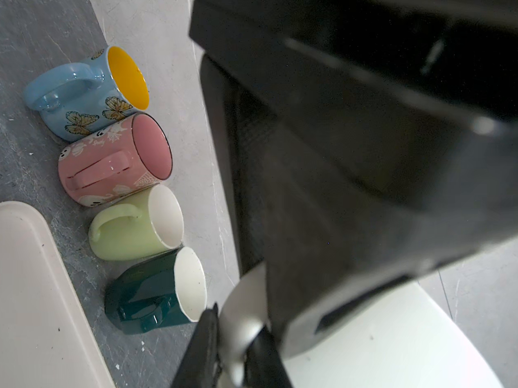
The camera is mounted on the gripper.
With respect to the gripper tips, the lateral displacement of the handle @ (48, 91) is 18.8 cm to the left.
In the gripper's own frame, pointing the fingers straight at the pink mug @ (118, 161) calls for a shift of 12.5 cm to the left and 4.8 cm down.
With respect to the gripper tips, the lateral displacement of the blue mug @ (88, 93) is 16.4 cm to the left.
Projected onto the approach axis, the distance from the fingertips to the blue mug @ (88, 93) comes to 26.3 cm.
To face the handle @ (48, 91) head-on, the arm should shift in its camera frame up.
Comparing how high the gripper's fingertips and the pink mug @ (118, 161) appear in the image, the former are lower.
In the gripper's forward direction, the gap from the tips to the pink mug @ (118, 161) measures 21.8 cm.
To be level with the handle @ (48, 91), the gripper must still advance 22.8 cm.
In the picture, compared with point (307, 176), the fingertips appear lower.
